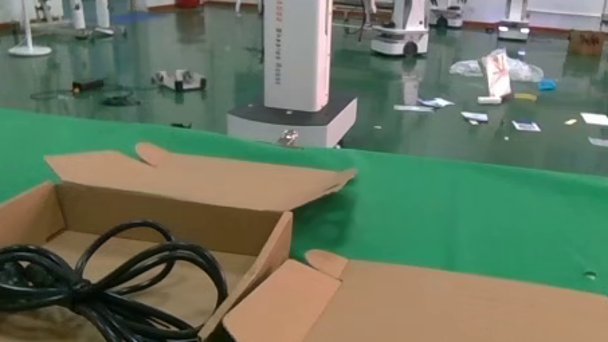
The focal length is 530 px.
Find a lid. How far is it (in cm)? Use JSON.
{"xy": [201, 179], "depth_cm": 63.7}
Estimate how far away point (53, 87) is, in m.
3.98
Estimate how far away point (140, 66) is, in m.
4.68
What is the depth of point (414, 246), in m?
0.55
